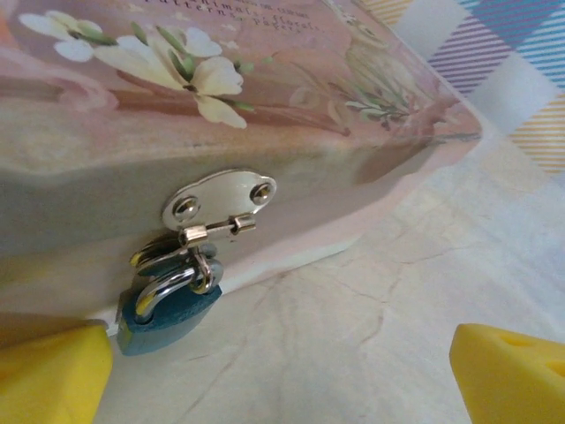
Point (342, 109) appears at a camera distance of 84 mm.
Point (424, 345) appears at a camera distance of 170 mm.
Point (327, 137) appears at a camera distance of 73 mm.
